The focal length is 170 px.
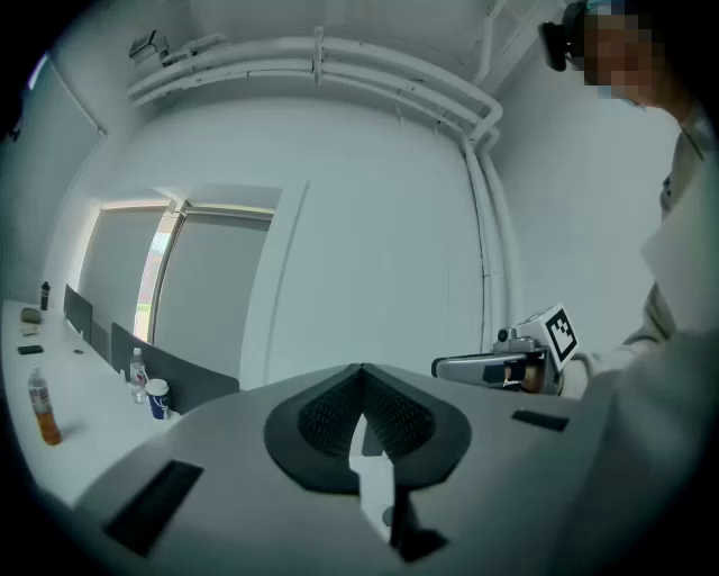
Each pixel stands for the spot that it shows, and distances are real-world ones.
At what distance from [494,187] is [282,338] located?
62.12 inches

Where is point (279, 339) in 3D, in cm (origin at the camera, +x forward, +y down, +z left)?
(57.4, 20.8, 30.5)

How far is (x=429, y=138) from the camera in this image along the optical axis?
1.018 m

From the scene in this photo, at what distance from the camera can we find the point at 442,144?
103.6 cm

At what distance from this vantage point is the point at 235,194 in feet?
2.274

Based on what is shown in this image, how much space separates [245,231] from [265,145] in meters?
0.506

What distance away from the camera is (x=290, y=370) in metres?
0.560

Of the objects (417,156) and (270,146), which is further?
(417,156)

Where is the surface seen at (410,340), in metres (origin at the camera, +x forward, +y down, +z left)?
(0.676, 0.240, -0.205)

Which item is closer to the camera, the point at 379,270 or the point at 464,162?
the point at 379,270

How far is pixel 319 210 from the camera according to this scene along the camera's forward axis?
2.324 ft

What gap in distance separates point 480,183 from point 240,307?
158.9 centimetres

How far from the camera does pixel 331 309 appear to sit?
25.07 inches

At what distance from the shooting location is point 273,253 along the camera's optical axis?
0.604 metres

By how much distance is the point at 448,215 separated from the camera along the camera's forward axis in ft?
2.836

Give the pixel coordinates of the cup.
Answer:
(156, 397)

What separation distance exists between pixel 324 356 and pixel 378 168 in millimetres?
966

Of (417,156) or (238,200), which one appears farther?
(417,156)
